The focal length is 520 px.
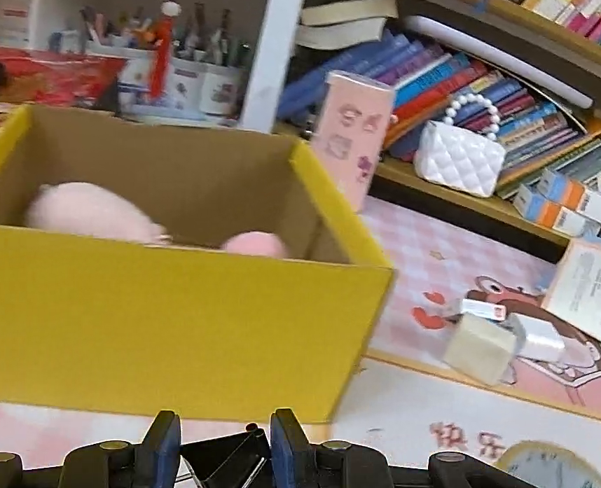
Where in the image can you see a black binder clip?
[232,485]

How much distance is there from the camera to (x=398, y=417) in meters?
0.348

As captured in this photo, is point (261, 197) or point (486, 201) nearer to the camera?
point (261, 197)

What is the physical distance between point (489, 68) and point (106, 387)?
70.5 centimetres

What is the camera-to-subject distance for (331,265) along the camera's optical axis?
0.257 meters

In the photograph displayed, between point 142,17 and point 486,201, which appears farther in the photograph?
point 142,17

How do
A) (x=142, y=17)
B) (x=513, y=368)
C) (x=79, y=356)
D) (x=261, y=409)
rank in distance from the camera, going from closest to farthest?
1. (x=79, y=356)
2. (x=261, y=409)
3. (x=513, y=368)
4. (x=142, y=17)

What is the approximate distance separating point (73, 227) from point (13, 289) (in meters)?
0.115

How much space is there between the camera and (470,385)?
1.331 ft

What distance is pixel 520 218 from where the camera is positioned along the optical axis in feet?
2.441

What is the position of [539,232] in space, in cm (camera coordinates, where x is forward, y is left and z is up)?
(74.2, -36.6, 2.4)

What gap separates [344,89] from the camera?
58.0 centimetres

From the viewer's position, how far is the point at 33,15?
73.4 centimetres

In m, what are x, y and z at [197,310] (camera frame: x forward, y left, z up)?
(0.252, 0.050, -0.033)

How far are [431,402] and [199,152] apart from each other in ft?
0.894

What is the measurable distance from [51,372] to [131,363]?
0.150 feet

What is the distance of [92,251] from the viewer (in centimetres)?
22.4

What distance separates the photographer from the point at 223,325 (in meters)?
0.261
